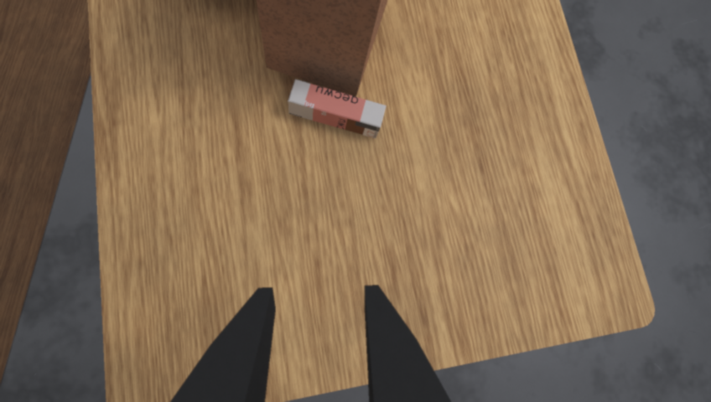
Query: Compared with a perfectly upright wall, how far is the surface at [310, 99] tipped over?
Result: 90°
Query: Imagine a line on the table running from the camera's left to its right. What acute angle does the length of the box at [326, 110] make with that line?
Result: 14°
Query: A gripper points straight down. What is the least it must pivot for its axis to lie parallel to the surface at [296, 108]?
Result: 0°
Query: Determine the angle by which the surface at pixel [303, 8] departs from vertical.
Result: 0°
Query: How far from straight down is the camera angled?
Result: 15°
